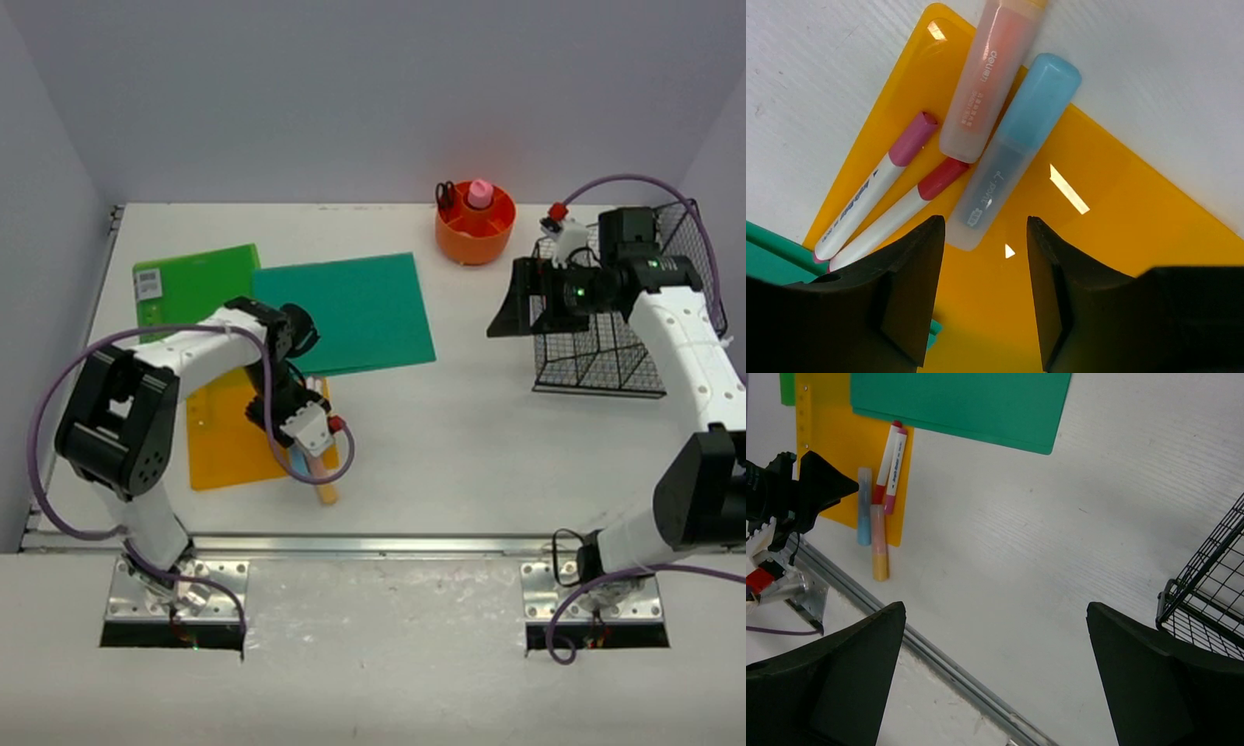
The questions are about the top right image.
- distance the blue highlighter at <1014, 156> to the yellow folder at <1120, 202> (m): 0.077
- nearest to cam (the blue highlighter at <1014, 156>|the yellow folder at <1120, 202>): blue highlighter
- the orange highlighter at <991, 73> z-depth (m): 0.134
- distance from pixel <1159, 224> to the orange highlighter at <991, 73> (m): 0.141
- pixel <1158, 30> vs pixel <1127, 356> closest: pixel <1127, 356>
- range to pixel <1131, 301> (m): 0.043
